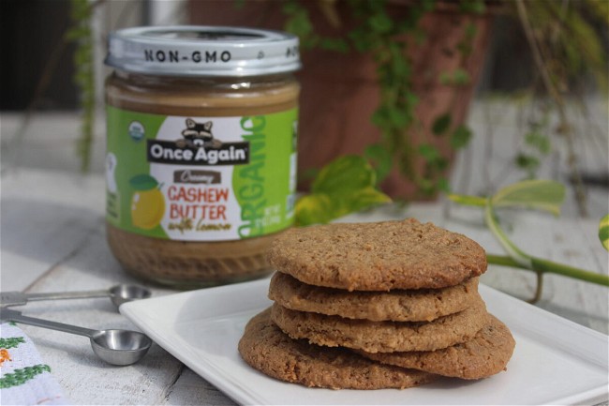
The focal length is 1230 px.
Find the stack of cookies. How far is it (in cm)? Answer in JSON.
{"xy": [376, 308], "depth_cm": 40.9}
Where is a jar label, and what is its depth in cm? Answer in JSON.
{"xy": [201, 175], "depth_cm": 49.9}
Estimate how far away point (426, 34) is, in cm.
61.8
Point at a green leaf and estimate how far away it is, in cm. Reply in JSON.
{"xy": [339, 191], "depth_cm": 57.4}
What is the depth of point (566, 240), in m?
0.62
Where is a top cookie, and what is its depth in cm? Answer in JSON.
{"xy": [377, 256], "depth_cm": 42.5}
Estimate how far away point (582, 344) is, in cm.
45.0
